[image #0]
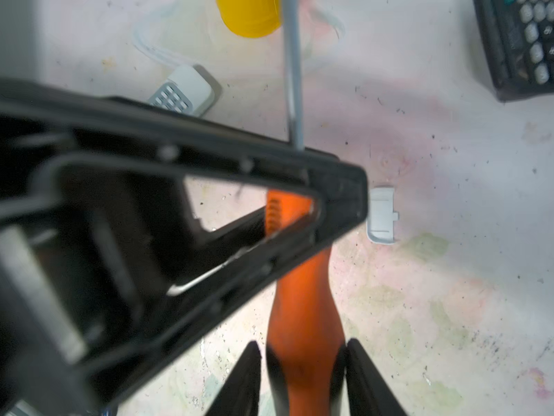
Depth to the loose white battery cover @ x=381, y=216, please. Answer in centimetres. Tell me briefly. It's roughly 24.5 cm from the lens.
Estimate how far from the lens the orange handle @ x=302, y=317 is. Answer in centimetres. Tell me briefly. Looks like 7.6 cm.
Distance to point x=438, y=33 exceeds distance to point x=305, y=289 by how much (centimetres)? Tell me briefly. Close to 18.9 cm.
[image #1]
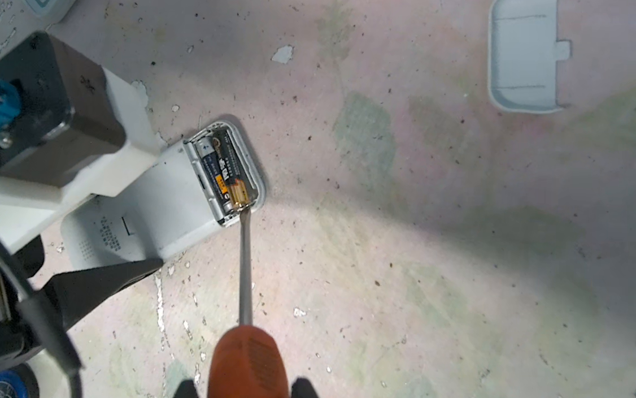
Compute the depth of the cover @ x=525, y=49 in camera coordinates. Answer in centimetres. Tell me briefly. That's 20.6 cm.
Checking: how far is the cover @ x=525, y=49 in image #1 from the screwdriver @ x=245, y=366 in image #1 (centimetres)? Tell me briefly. They're about 19.4 cm apart.
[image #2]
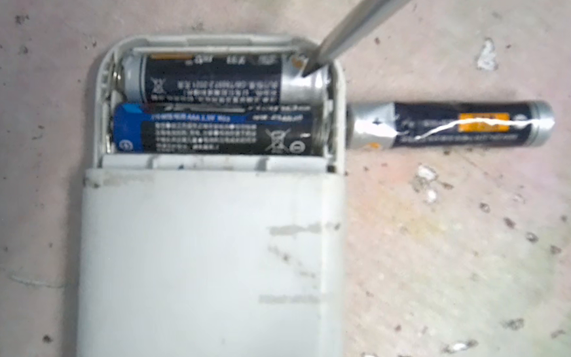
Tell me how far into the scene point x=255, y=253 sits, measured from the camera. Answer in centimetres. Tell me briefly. Estimated at 8.4 cm.
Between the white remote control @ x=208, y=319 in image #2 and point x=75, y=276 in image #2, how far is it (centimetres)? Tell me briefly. About 3.8 cm apart.
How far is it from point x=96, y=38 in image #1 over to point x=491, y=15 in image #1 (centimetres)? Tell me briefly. I get 23.6 cm.
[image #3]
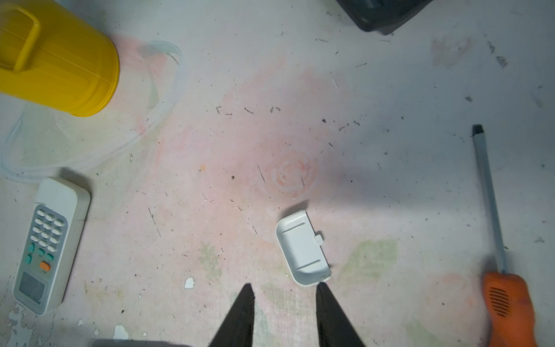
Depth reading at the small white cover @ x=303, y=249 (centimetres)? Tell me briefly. Around 16.9 cm.
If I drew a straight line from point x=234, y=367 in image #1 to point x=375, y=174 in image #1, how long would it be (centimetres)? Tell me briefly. approx 14.6 cm
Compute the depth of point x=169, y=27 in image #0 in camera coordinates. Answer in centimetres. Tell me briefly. 33.2 cm, roughly.
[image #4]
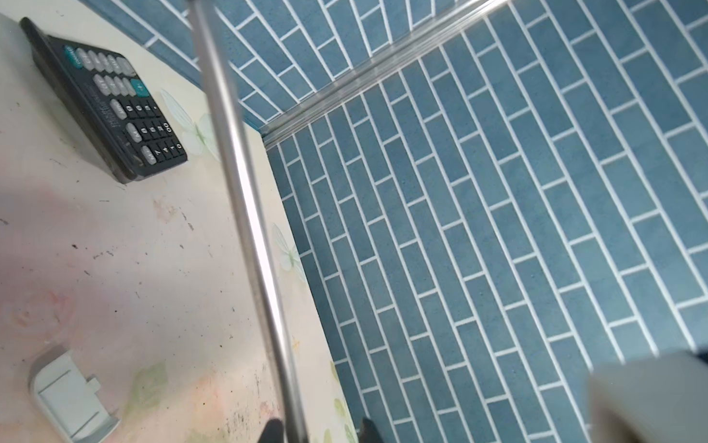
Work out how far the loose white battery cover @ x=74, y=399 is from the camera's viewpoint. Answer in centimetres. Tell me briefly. Close to 18.0 cm.
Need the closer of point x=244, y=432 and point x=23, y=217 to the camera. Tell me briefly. Point x=23, y=217, I think.
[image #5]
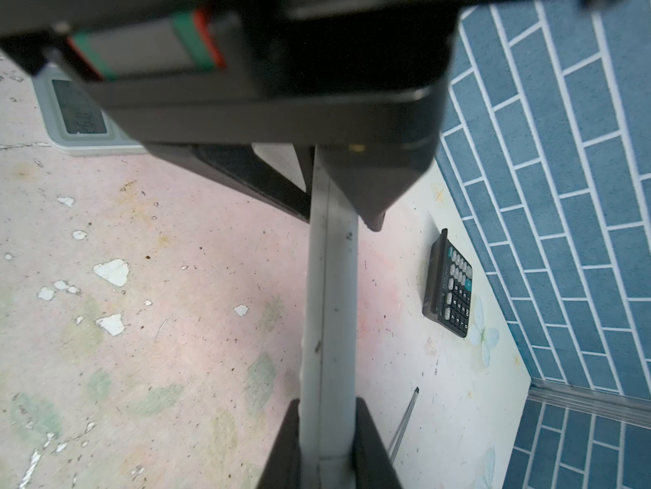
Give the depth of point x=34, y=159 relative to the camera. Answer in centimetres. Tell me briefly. Point x=34, y=159 sits about 18.7 cm away.
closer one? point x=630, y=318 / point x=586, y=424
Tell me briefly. Should be point x=630, y=318.
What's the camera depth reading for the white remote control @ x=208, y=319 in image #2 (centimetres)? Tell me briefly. 8.1 cm or so.
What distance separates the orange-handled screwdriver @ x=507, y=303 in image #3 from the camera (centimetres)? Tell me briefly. Somewhere near 12.7 cm.
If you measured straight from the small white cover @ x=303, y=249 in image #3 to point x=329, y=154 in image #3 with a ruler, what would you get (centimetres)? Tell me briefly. Best guess: 8.0 cm.
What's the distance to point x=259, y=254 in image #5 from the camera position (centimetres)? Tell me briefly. 27.1 cm or so.
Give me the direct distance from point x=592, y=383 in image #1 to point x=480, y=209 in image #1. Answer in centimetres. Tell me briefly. Roughly 8.4 cm in a straight line.
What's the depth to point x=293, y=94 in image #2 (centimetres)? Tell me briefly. The camera is 9.5 cm from point x=293, y=94 in image #2.
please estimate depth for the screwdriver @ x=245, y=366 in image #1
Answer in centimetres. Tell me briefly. About 8.6 cm.
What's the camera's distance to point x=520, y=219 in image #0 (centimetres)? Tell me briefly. 22.1 cm or so.
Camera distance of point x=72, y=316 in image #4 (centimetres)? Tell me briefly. Around 20.0 cm.
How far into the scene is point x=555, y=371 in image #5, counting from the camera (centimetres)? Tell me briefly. It's roughly 59.1 cm from the lens.
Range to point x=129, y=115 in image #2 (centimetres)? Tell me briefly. Looks like 8.9 cm.
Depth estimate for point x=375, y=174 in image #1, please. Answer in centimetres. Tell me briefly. 21.5 cm.
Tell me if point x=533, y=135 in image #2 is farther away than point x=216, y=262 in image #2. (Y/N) Y
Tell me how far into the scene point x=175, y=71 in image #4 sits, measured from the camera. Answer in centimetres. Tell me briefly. It's about 44.6 cm away.
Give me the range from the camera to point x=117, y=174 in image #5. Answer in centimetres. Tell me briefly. 21.3 cm.
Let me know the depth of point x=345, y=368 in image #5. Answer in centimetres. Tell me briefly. Depth: 7.0 cm.
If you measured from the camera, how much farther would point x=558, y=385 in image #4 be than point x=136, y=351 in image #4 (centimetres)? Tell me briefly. Looks like 30.6 cm.
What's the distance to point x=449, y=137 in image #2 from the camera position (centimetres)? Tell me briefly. About 10.8 cm.
